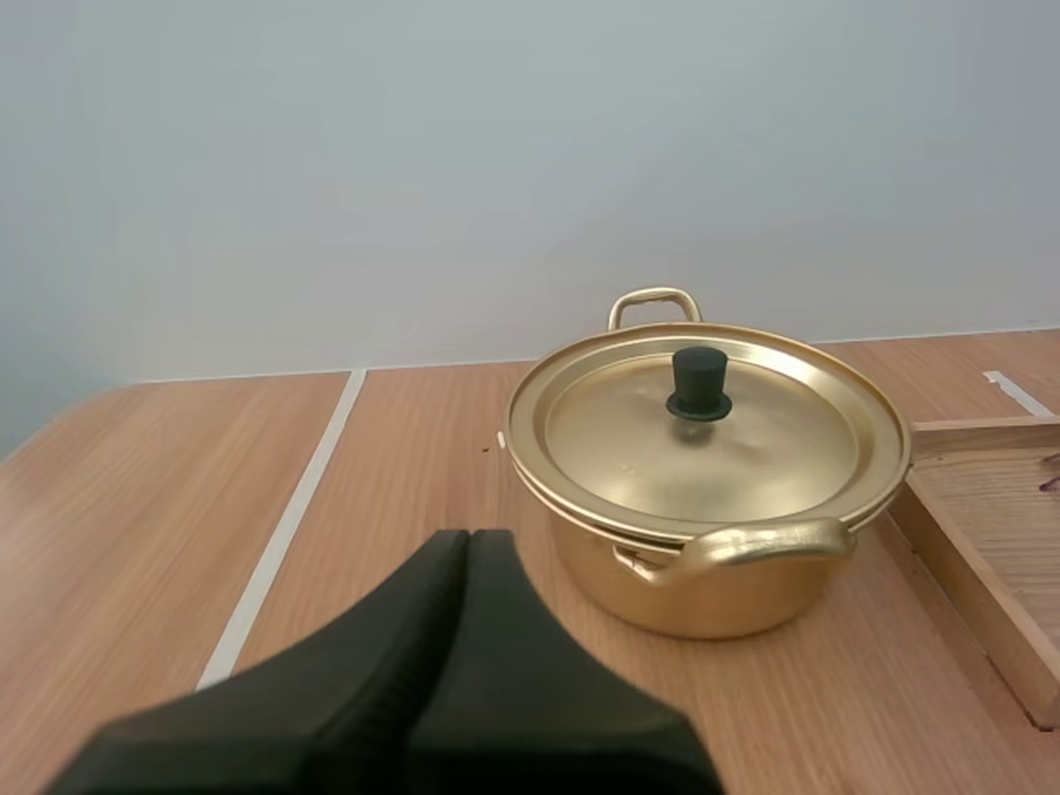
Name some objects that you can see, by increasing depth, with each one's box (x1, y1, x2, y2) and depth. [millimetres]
- gold pot with lid: [505, 287, 911, 638]; 247 mm
- wooden tray: [891, 417, 1060, 729]; 315 mm

